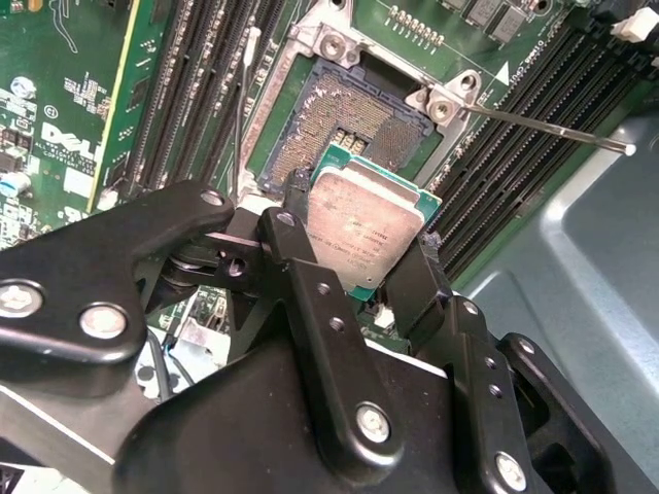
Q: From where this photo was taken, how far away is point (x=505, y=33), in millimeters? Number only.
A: 136
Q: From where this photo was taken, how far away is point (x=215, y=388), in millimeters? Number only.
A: 63
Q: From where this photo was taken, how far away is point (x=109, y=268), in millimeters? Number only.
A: 71
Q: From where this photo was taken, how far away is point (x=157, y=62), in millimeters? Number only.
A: 144
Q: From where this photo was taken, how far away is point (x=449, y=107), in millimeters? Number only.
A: 150
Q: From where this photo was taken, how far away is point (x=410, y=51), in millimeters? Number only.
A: 146
